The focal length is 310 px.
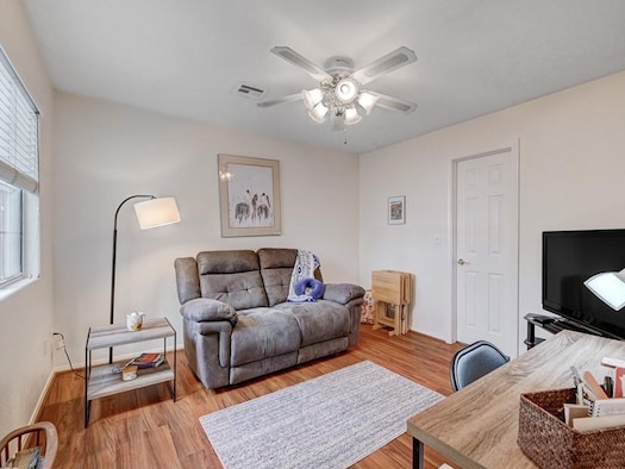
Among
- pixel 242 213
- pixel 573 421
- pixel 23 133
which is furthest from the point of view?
pixel 242 213

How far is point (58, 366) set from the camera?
9.35ft

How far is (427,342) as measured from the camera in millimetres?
3468

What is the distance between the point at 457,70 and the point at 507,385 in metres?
2.10

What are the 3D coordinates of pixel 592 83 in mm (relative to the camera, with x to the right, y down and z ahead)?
(2178, -1170, 2273)

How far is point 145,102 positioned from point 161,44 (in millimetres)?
1141

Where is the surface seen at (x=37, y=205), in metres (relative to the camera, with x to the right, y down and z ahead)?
(-1.91, -0.20, 2.32)

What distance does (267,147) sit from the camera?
153 inches

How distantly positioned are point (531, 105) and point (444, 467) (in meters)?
2.93

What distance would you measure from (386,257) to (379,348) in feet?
4.42

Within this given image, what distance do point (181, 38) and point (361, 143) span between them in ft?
8.50

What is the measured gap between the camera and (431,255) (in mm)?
3625

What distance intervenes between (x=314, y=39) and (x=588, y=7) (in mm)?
1471

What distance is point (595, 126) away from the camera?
2267mm

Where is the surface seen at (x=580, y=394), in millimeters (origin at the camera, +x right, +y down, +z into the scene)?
(677, 404, 739)

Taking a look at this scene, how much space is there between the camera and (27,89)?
198 centimetres

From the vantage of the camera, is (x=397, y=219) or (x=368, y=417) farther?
(x=397, y=219)

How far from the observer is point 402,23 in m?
1.72

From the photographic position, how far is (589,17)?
160 centimetres

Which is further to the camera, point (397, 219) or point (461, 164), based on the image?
point (397, 219)

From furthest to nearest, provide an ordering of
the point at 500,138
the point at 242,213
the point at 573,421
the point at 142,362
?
the point at 242,213 → the point at 500,138 → the point at 142,362 → the point at 573,421

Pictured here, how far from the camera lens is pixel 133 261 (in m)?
3.15

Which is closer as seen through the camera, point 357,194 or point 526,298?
point 526,298
